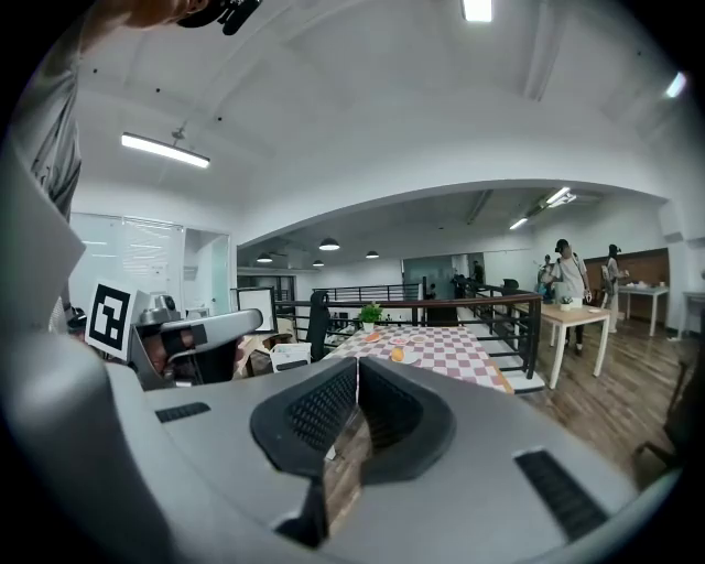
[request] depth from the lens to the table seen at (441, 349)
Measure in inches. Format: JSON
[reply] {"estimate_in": 38.7}
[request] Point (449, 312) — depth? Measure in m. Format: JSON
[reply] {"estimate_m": 6.027}
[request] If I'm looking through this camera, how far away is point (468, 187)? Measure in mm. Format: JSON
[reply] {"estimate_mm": 1436}
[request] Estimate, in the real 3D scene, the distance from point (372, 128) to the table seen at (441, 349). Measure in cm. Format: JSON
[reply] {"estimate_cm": 264.7}
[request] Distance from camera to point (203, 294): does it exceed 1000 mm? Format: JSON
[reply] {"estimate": true}
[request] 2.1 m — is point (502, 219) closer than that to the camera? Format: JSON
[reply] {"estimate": false}
